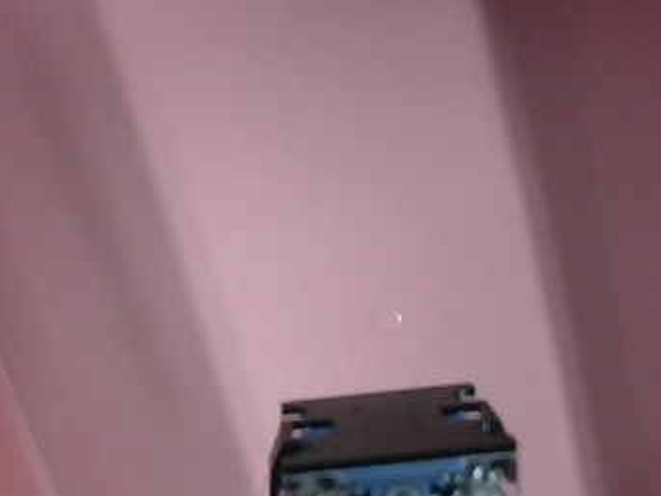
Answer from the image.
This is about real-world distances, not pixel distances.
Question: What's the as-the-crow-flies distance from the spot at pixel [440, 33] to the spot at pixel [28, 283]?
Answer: 5.2 inches

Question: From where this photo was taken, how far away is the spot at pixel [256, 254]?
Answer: 9.9 inches

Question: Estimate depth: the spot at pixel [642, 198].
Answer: 10.4 inches

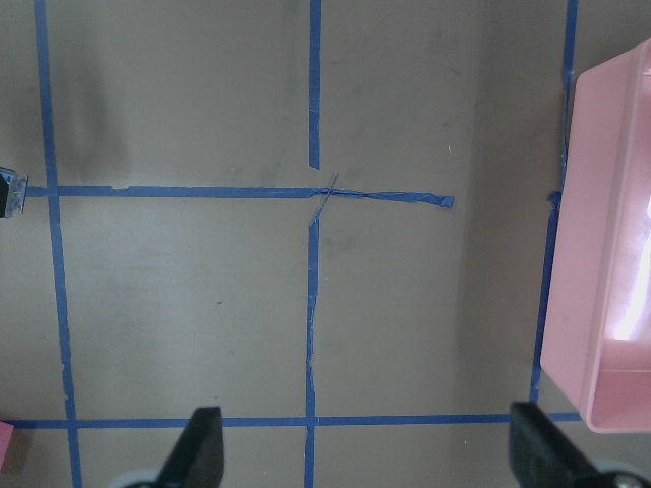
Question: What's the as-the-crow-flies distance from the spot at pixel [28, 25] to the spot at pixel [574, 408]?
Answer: 25.6 inches

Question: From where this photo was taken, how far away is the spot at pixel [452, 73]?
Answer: 17.2 inches

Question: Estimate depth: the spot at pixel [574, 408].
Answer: 19.9 inches

